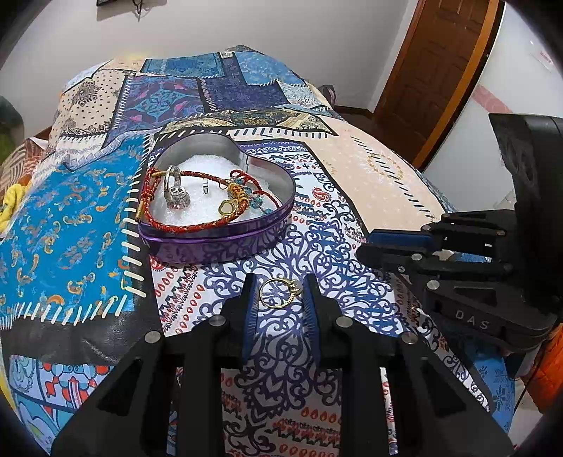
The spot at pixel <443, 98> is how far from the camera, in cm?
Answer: 110.0 cm
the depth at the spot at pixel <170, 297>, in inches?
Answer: 4.4 in
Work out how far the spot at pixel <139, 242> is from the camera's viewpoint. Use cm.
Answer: 11.8 cm
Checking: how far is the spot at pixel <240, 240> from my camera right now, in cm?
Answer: 12.0 cm
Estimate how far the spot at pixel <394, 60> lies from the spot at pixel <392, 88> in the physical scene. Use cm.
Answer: 30.2 cm
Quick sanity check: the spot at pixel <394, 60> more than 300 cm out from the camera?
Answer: no
